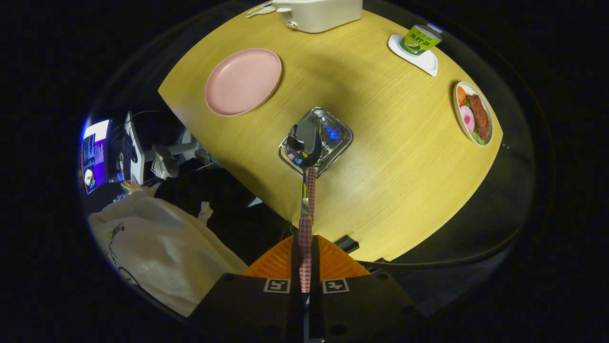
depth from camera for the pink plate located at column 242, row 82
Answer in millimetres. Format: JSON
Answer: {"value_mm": 264}
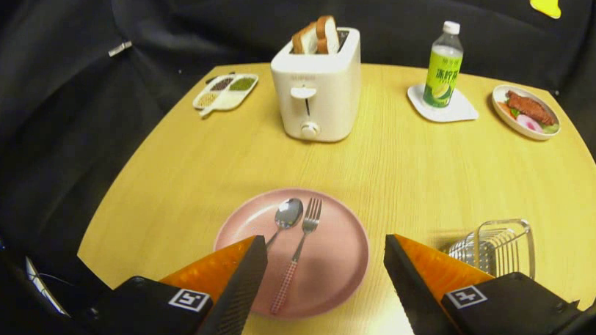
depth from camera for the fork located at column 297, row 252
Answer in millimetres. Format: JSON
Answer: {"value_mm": 292}
